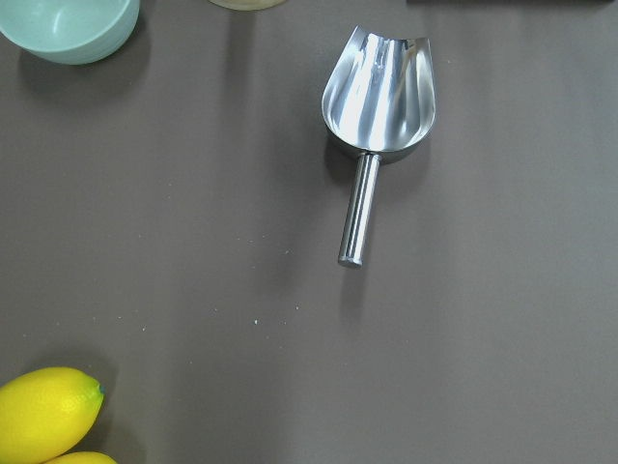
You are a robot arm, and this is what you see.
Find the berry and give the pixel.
No berry in this image.
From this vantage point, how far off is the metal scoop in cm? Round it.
40 cm.
